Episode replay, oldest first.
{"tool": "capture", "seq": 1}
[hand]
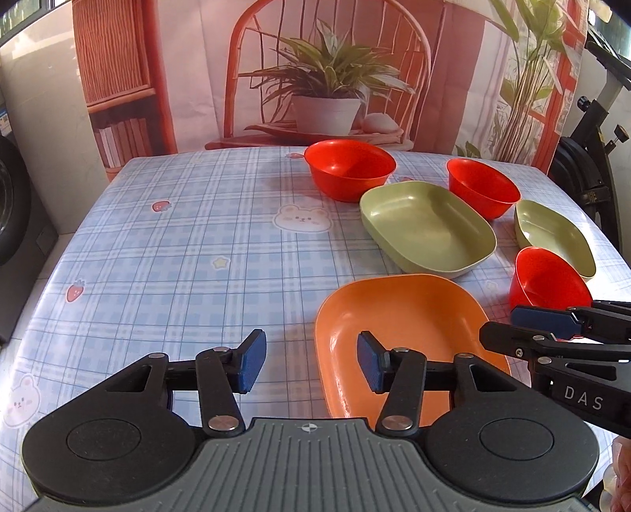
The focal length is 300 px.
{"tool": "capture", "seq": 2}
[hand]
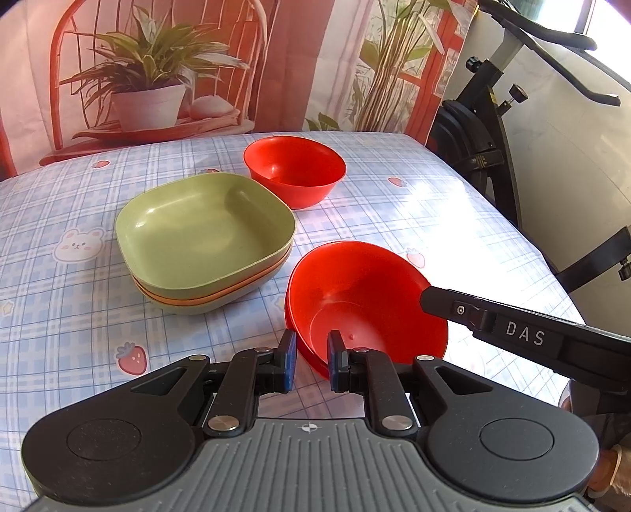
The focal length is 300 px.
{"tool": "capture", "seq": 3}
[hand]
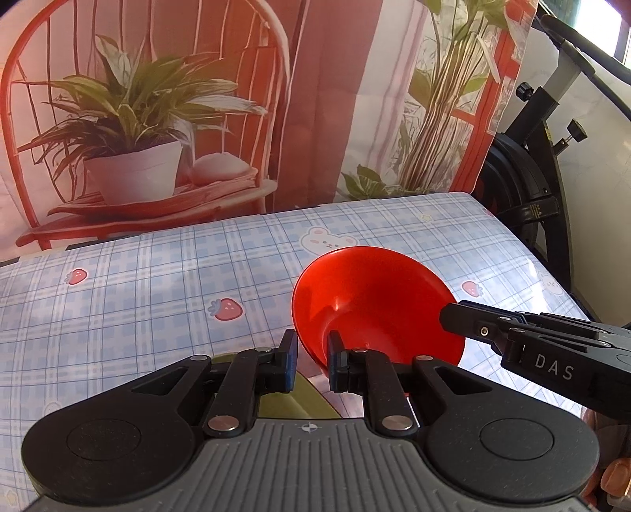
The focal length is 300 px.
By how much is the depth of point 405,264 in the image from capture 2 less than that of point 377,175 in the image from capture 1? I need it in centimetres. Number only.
16.3

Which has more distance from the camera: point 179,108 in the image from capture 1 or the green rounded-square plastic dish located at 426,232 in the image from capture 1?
point 179,108 in the image from capture 1

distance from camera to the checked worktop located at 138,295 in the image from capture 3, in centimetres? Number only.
25.2

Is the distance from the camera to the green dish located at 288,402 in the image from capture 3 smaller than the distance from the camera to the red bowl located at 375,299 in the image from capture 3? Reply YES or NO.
YES.

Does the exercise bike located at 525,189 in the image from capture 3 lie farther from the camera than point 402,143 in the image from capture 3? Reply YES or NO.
YES.

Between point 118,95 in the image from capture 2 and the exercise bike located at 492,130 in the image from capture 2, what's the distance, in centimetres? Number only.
90.4

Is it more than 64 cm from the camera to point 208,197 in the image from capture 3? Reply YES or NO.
NO.

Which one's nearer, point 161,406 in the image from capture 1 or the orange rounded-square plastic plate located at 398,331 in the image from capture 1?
point 161,406 in the image from capture 1

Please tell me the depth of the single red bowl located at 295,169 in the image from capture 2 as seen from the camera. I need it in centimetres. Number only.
36.9

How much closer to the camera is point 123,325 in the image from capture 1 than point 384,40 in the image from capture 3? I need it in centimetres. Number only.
9.2

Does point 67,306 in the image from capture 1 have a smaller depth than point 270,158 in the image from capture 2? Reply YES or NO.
YES.

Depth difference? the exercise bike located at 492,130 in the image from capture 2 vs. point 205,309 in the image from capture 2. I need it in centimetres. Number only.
44.2

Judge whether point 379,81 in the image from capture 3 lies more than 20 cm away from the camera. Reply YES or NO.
YES.

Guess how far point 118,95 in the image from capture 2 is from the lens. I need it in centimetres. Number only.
38.0

